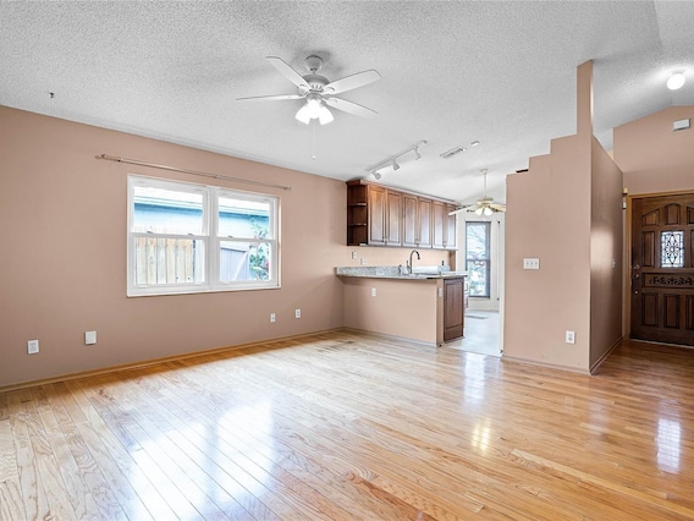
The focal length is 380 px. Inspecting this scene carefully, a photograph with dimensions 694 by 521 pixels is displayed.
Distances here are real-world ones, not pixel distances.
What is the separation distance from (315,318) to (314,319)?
0.10 ft

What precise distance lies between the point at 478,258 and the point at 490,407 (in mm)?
6430

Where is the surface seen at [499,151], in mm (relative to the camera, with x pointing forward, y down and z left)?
(5832, -1703, -2377)

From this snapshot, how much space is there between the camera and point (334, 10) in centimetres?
266

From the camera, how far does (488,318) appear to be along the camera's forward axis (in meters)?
7.33

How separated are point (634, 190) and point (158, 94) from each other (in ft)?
19.7

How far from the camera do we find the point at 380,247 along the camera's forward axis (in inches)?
273

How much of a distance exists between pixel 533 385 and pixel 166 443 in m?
3.00

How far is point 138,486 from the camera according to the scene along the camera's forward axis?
6.53ft

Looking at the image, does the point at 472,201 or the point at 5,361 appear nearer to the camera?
the point at 5,361

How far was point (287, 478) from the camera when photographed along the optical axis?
2.04m

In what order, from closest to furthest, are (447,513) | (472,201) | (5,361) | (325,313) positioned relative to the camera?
(447,513)
(5,361)
(325,313)
(472,201)

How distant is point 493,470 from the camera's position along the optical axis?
2063mm

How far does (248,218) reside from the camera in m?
5.23

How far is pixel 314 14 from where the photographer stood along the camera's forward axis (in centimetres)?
267

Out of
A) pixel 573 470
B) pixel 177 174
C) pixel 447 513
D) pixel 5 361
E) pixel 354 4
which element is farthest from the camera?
pixel 177 174

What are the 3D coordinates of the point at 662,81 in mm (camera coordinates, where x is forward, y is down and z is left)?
(4048, -1969, -3479)

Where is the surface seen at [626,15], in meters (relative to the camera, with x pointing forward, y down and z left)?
(2.94, -1.95, -2.22)

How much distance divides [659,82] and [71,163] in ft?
20.3

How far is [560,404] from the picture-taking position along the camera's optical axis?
2969mm

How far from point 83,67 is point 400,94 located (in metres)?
2.72

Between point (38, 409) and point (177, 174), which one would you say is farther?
point (177, 174)

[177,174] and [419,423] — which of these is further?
[177,174]
